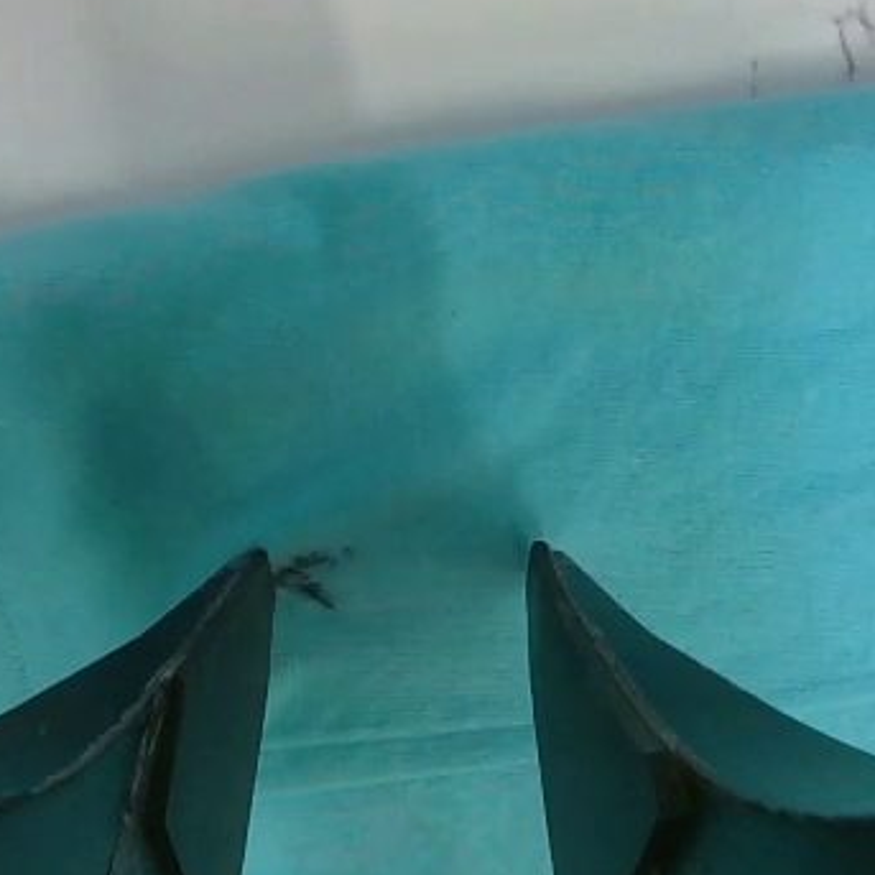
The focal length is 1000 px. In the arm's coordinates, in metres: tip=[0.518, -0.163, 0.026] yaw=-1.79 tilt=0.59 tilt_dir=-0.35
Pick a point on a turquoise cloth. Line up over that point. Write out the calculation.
Turquoise cloth: pixel (840, 371)
Where the gripper would land: (392, 566)
Gap right in the picture ~ 0.068 m
Gap up in the picture ~ 0.029 m
Picture right, in the arm's axes = (cos(yaw), sin(yaw)) = (cos(-1.79), sin(-1.79)) = (-0.217, -0.976)
Picture up, in the arm's axes = (-sin(yaw), cos(yaw)) = (0.976, -0.217)
Move = gap right * picture right + gap up * picture up = 0.068 * (-0.217, -0.976) + 0.029 * (0.976, -0.217) = (0.014, -0.073) m
Goal = tip + move = (0.518, -0.163) + (0.014, -0.073) = (0.532, -0.236) m
Distance to move = sqrt(0.014**2 + (-0.073)**2) = 0.074 m
Lined up before the move (within 0.02 m)? 0.074 >= 0.02, so no
